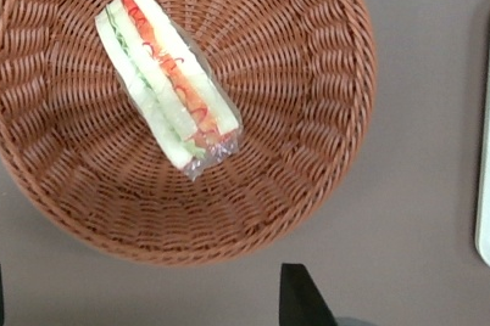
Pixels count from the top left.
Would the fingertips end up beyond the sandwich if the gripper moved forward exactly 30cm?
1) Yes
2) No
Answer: 1
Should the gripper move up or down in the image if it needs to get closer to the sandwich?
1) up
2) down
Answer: 1
